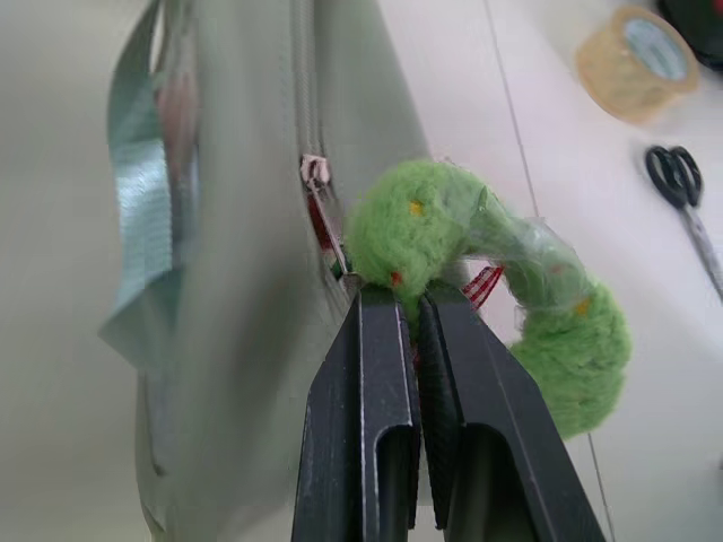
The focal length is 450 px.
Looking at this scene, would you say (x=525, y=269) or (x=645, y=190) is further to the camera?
(x=645, y=190)

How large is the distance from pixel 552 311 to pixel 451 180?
0.04 meters

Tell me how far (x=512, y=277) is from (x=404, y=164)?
0.04 metres

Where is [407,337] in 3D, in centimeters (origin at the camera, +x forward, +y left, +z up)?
(7.2, -0.8, -1.1)

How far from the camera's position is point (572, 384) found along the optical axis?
0.10 meters

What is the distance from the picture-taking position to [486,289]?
0.323ft

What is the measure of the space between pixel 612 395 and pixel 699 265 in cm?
40.0

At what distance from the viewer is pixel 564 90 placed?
0.45 metres

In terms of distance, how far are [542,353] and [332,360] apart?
6.2 centimetres

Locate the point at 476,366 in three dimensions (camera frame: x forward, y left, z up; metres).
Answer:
(0.066, -0.018, -0.014)

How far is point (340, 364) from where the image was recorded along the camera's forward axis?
0.225ft

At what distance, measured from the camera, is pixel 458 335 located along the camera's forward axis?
7.1 centimetres

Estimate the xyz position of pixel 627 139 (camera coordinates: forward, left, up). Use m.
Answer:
(0.449, -0.275, 0.133)

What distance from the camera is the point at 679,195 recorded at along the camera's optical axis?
1.386 feet

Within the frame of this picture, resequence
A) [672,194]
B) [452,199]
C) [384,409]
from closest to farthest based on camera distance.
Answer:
[384,409] → [452,199] → [672,194]

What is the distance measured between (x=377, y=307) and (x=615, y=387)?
0.07 meters

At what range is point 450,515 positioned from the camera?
0.07 m

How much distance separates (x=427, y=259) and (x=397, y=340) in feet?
0.07

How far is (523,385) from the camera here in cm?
6.5

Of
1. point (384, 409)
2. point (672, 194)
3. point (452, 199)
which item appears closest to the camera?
point (384, 409)

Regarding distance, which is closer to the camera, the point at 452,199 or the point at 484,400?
the point at 484,400

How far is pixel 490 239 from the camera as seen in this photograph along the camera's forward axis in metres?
0.10

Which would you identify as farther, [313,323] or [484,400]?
[313,323]
